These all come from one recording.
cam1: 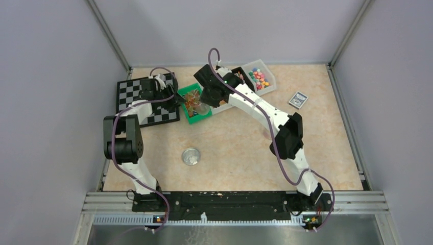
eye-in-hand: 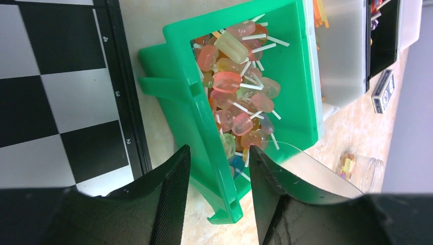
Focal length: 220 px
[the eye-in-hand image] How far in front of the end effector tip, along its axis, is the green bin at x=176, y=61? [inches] 0.6 inches more.
